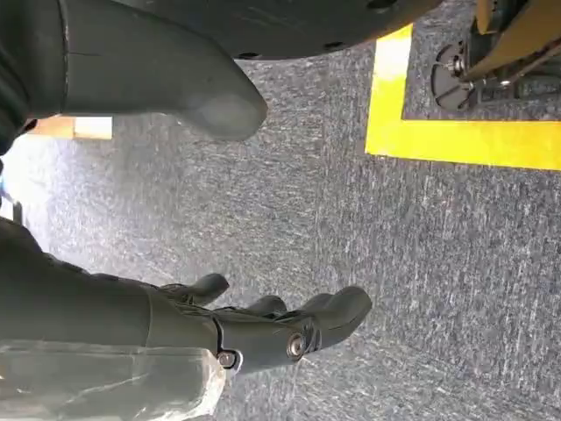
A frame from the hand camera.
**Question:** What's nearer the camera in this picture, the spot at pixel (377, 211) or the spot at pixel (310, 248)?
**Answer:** the spot at pixel (377, 211)

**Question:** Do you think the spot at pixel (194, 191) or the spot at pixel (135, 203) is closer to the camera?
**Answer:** the spot at pixel (194, 191)

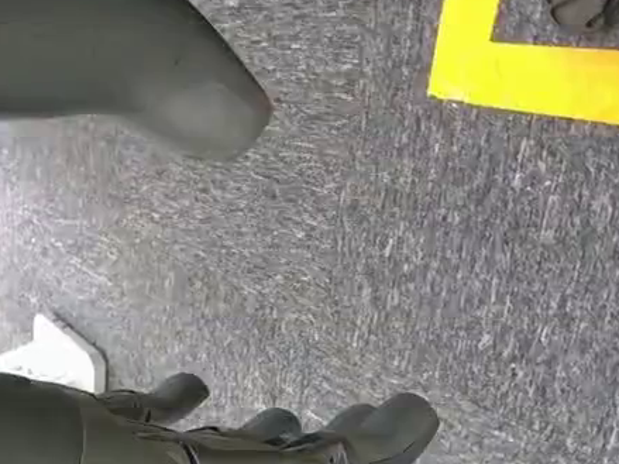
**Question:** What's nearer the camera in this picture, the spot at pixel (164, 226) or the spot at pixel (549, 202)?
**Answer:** the spot at pixel (549, 202)

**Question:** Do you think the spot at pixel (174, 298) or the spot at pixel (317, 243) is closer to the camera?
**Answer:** the spot at pixel (317, 243)

